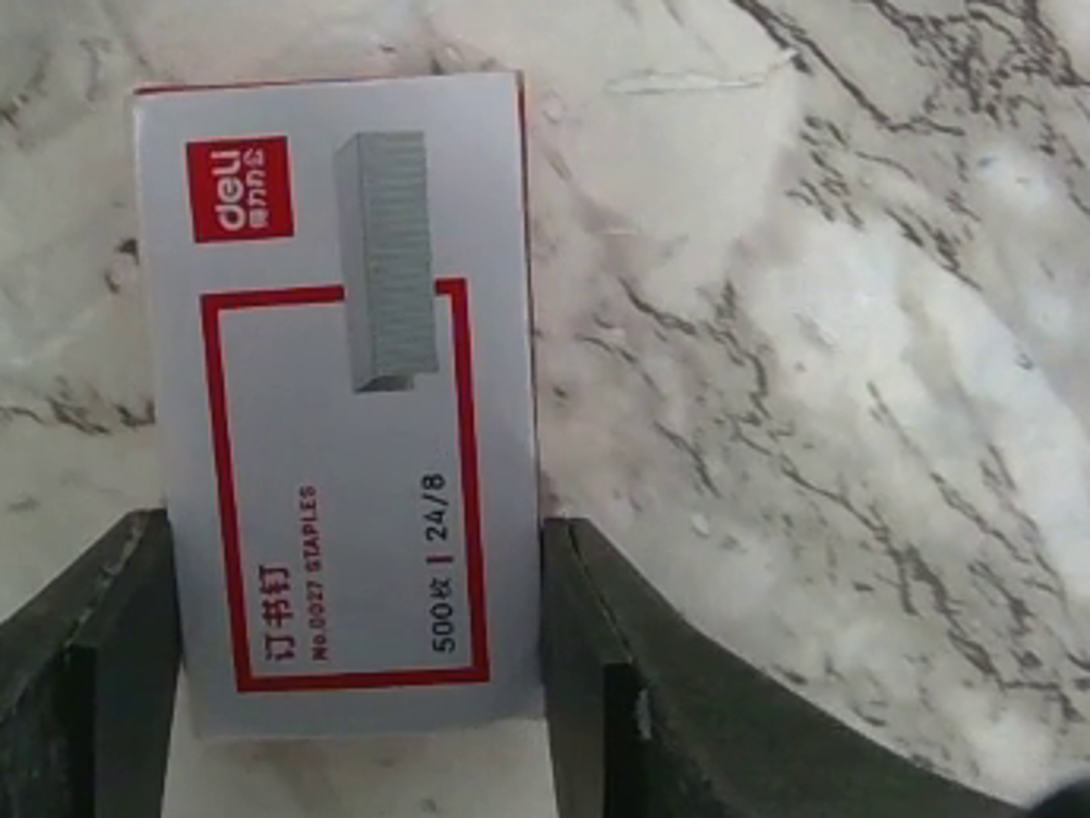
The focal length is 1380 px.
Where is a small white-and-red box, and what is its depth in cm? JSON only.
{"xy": [330, 191], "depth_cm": 13.9}
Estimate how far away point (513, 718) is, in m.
0.153
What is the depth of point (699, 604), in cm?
15.8
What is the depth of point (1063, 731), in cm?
16.2
